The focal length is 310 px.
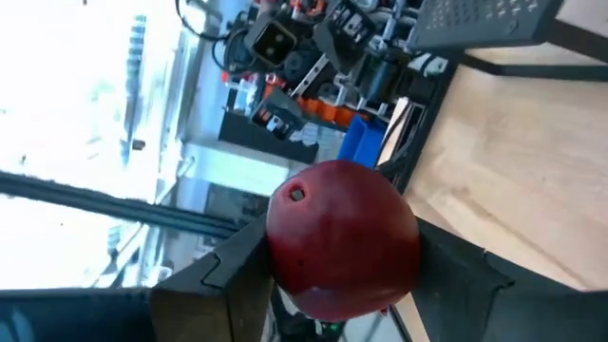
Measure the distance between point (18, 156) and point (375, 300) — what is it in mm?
3963

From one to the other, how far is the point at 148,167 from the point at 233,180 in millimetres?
1327

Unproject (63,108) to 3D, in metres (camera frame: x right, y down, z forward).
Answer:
(-2.597, -0.687, 3.258)

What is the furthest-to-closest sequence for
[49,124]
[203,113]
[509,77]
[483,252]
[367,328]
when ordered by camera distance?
[203,113] → [49,124] → [367,328] → [509,77] → [483,252]

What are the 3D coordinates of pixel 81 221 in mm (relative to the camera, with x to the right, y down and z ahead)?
(-2704, 592, 3669)

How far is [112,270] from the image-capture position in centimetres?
428.5

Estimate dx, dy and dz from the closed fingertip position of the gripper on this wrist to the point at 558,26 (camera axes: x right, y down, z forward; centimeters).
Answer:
(16.3, -11.9, 10.0)

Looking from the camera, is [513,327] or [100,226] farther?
[100,226]

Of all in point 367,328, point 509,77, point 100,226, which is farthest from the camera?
point 100,226

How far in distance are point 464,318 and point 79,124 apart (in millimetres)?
4355

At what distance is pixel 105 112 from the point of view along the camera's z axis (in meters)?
3.795

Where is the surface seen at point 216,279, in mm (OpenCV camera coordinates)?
(-18, 21, 60)

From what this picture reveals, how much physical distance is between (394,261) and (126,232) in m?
5.088

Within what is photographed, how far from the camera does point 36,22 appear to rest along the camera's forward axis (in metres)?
2.858

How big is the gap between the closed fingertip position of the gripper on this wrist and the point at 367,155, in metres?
2.203

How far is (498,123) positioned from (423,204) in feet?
0.588

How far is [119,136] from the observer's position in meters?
4.083

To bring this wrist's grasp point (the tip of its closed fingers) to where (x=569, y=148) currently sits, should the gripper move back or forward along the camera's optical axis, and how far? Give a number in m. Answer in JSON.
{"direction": "forward", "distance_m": 0.194}

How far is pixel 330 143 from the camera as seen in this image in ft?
9.300

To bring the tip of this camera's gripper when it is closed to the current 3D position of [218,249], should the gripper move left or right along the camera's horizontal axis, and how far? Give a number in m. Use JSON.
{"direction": "left", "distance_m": 0.032}

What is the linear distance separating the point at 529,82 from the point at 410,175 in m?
0.254

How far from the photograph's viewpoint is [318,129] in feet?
9.027

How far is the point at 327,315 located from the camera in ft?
0.285

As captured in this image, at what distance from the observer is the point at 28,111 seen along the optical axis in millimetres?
2942

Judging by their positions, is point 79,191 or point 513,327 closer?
point 513,327

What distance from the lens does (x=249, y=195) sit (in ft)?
18.013

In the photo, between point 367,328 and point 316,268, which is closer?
point 316,268
